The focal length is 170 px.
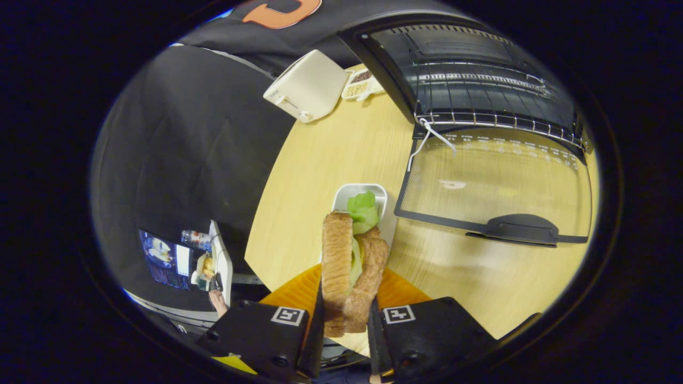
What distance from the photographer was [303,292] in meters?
0.088

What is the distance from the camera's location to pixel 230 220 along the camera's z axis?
816mm

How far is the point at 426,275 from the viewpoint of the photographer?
0.159 meters

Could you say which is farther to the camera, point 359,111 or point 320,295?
point 359,111

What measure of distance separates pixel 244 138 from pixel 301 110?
51.9 cm

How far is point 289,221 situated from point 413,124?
0.297 meters

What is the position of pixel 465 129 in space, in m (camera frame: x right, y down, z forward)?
(0.169, -0.113, 0.186)

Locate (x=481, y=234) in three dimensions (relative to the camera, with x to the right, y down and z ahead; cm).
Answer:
(14.6, 4.4, 14.3)

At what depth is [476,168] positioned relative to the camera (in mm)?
168

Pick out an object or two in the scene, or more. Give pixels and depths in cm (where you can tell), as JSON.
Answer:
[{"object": "sandwich", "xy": [351, 269]}, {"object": "oven", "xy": [480, 79]}, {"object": "tabletop", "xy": [331, 160], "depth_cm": 31.5}]

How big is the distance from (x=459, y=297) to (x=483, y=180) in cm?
15.6

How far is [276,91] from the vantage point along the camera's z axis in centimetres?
28.3

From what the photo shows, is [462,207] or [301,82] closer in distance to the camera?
[462,207]

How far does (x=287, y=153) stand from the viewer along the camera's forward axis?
421 millimetres

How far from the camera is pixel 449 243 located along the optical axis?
160mm

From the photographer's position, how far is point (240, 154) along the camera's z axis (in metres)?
0.738

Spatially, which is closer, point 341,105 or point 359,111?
point 359,111

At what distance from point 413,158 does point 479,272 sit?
0.186 meters
